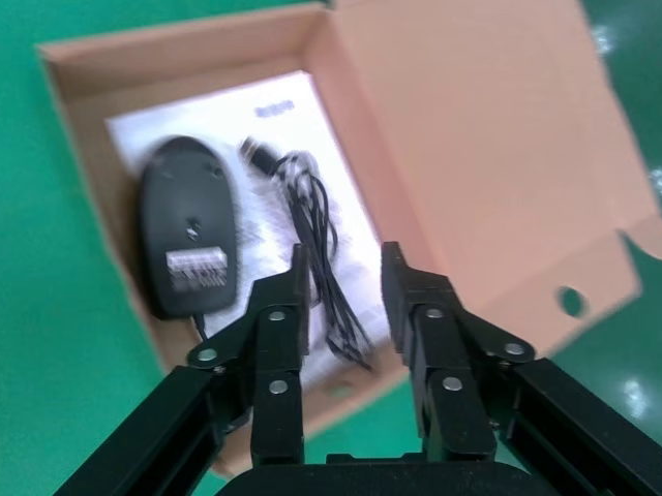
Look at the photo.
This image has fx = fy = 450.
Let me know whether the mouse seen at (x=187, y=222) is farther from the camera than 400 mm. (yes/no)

No.

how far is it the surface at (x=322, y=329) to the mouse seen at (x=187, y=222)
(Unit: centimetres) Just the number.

11.4

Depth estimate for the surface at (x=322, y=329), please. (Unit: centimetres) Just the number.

31.0

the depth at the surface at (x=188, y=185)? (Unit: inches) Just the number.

10.9

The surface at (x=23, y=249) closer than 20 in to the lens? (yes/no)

Yes.

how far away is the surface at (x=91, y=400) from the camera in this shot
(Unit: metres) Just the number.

0.254

